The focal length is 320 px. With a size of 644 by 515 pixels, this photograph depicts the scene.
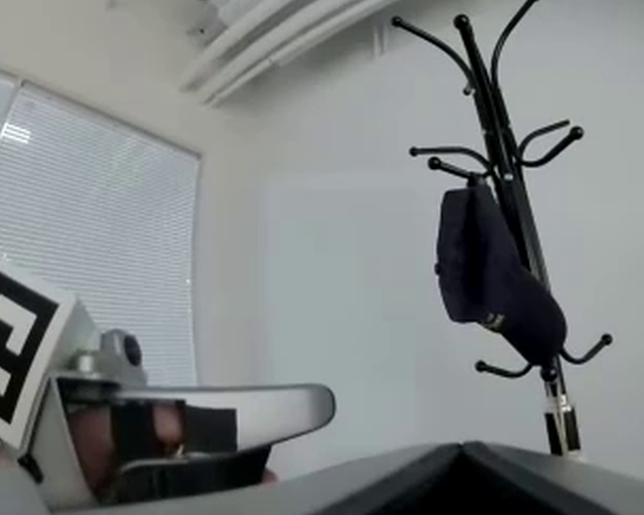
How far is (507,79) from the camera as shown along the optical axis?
1079 millimetres

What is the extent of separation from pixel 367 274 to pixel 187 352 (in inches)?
40.76

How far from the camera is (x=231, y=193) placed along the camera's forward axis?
2.079 metres

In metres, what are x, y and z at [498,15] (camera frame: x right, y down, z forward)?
(0.715, -1.185, 1.169)

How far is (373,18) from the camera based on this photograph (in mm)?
1711

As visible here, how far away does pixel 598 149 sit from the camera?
796 mm

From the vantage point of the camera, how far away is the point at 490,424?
35.75 inches

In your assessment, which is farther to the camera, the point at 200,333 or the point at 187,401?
the point at 200,333

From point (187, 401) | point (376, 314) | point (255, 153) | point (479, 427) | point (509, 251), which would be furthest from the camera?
point (255, 153)

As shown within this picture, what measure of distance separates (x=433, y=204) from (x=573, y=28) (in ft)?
3.301

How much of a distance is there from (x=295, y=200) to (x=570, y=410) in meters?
1.596

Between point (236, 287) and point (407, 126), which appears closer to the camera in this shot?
point (407, 126)

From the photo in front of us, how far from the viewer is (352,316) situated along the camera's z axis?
1.378 meters

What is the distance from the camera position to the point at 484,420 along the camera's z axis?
92.7 centimetres

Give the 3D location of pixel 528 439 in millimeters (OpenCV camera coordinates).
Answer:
(640, 624, 807)

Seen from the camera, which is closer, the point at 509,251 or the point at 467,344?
the point at 509,251

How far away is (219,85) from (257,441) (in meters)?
2.273

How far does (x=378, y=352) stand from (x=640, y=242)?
3.502ft

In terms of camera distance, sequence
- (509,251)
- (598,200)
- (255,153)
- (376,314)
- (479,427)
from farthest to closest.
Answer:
1. (255,153)
2. (376,314)
3. (479,427)
4. (598,200)
5. (509,251)

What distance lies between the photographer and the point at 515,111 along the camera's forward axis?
1034 mm

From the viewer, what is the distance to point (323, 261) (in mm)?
1545

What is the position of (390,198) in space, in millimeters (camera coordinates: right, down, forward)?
(282, -257, 1354)

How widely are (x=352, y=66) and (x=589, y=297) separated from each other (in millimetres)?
1687
